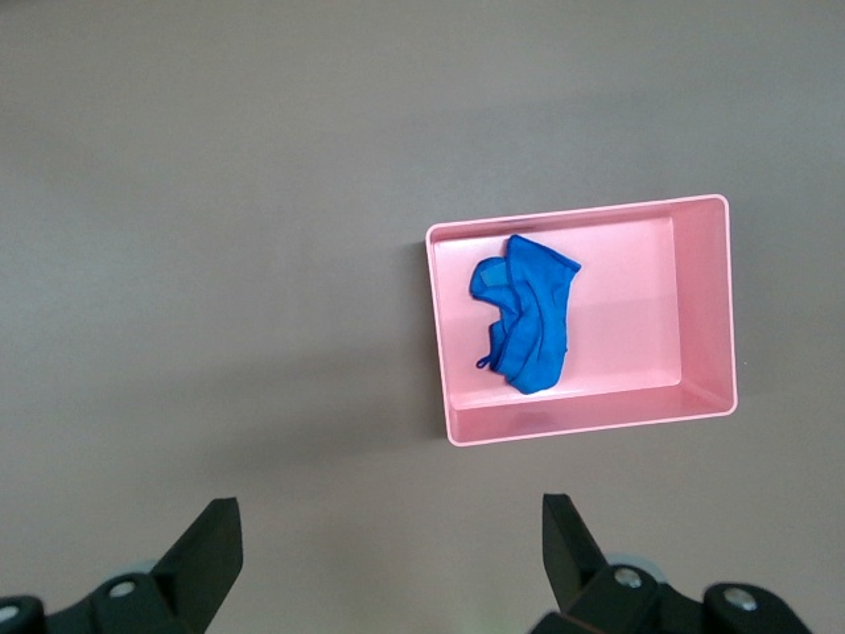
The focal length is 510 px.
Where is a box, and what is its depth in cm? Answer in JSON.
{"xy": [650, 357], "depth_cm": 65.1}
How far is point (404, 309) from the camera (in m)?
0.644
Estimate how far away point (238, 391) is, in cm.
65.5
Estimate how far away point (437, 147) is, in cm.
62.0
